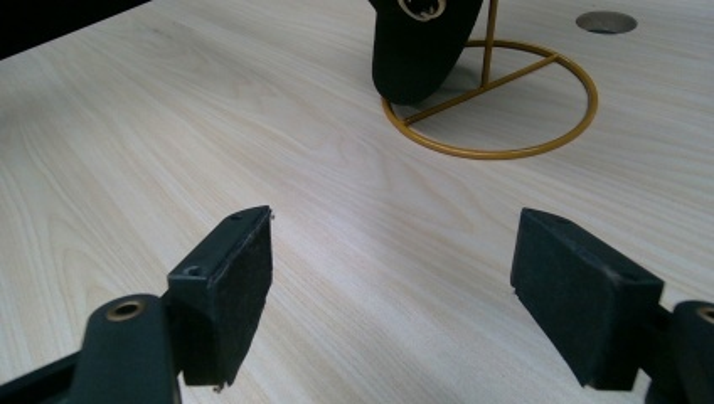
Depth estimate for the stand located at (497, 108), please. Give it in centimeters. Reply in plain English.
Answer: Seen from the camera, the stand located at (497, 108) lies at a depth of 27.3 cm.
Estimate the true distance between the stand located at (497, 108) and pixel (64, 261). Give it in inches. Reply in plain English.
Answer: Pixel (64, 261) lies at a distance from the stand located at (497, 108) of about 12.2 in.
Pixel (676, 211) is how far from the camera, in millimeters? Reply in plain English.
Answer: Pixel (676, 211) is at a depth of 198 mm.
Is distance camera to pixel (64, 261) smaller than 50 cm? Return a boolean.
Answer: True
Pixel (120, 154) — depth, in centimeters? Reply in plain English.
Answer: Pixel (120, 154) has a depth from the camera of 29.6 cm.
